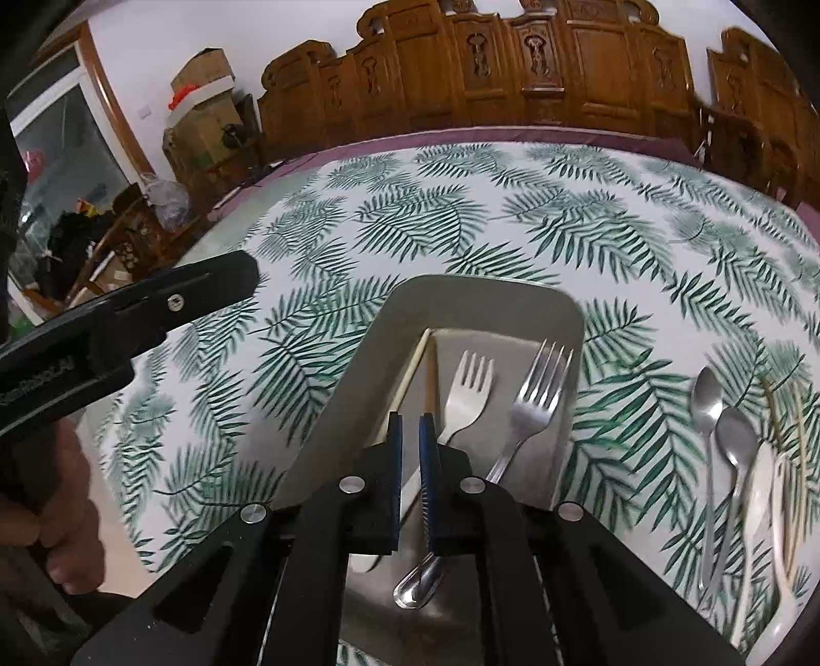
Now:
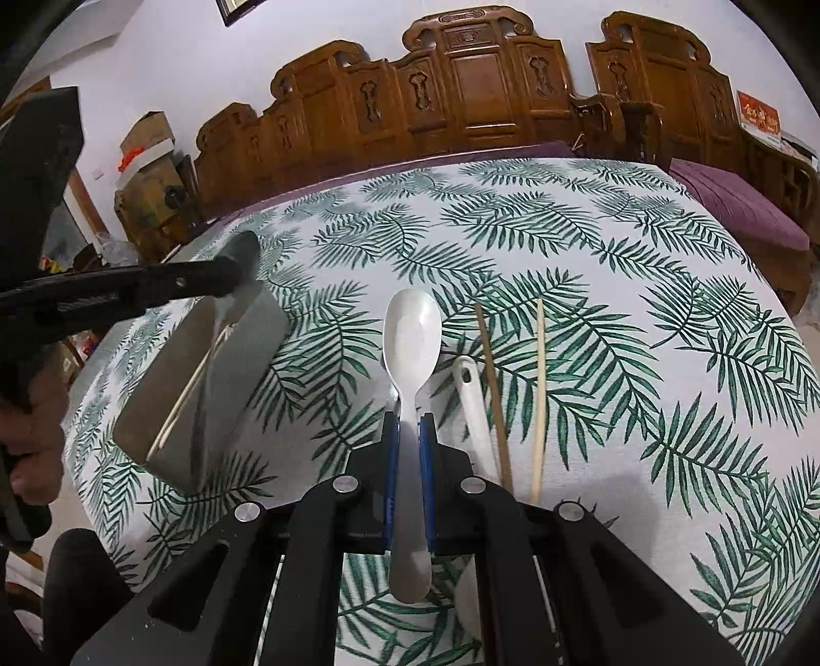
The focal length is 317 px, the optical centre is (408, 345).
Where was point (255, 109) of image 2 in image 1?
[336, 49]
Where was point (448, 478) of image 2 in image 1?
on the gripper
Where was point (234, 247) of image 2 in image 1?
moved
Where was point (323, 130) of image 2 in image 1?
[419, 78]
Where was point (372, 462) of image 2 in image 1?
on the gripper
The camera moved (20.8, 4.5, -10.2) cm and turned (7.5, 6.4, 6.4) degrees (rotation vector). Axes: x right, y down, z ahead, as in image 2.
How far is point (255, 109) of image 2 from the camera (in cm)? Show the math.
Match in image 1: (336, 49)
Lens distortion: too large to triangulate
Depth by eye ≈ 117.5 cm
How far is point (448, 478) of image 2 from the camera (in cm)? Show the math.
Match in image 1: it moves with the camera, so can't triangulate
Depth by eye ≈ 8.5 cm
